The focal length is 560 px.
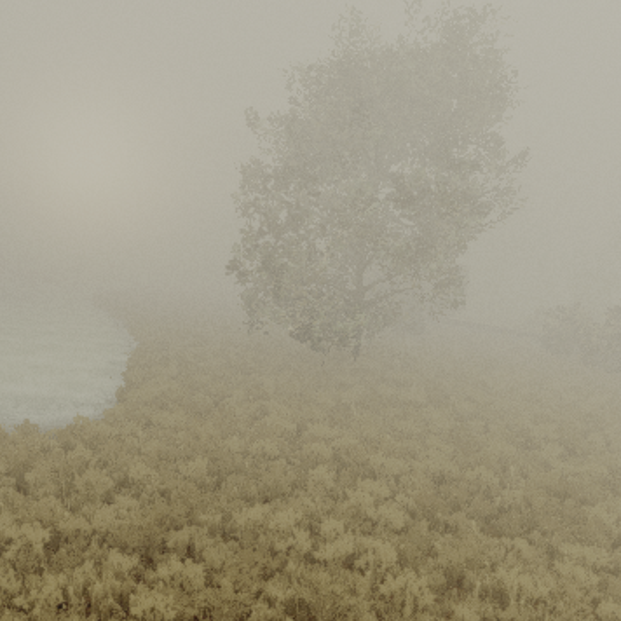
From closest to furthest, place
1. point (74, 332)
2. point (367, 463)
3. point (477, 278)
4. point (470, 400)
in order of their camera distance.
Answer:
point (367, 463) → point (470, 400) → point (74, 332) → point (477, 278)

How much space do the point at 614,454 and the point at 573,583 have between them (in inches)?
286

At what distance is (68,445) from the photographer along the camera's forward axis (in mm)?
11527

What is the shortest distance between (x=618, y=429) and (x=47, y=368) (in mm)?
19582

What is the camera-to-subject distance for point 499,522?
9675 millimetres

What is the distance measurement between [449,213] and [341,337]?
242 inches

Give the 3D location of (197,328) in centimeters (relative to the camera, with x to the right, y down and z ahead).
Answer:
(-651, 112, 3139)

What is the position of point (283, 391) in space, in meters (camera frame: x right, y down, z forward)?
(-0.94, 2.70, 18.19)

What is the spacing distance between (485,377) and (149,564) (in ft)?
59.6

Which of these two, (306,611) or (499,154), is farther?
(499,154)

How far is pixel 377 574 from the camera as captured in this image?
7.74 m

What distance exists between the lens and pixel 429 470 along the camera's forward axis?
11730mm

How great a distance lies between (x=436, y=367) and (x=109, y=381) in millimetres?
14324

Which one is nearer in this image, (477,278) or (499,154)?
(499,154)

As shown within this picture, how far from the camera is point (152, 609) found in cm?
638

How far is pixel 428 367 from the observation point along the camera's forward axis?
25444 mm

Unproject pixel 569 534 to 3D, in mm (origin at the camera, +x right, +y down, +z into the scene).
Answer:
(4085, 3602, 9272)

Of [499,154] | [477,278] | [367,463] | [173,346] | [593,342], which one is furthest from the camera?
[477,278]

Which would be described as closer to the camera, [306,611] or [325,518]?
[306,611]

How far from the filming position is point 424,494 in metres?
9.67

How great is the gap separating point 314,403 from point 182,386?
416 centimetres
